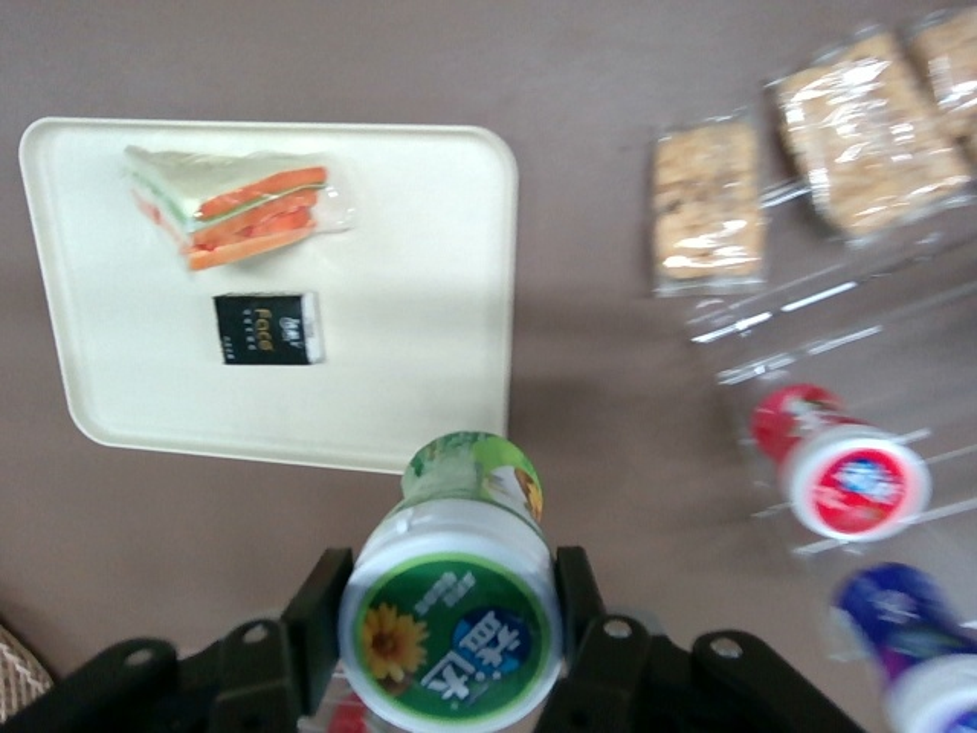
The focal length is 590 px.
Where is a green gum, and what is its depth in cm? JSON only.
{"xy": [454, 602], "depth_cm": 13.2}
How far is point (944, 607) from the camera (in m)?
0.271
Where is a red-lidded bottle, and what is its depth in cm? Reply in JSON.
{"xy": [838, 469], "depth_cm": 26.7}
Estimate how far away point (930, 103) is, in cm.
33.7
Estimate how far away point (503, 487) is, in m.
0.169
